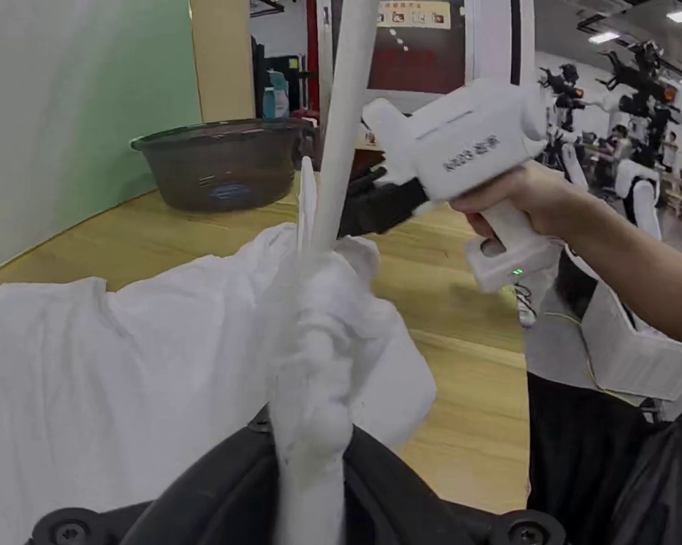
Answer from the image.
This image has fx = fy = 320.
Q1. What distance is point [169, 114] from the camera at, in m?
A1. 0.685 metres.

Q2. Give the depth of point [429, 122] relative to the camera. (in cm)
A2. 22.2 centimetres.

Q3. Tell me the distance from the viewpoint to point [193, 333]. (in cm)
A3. 25.6 centimetres.

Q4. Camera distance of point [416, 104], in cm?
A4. 119.0 centimetres.

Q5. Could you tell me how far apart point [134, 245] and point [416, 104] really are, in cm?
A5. 119.6 centimetres.

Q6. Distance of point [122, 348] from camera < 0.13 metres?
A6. No.

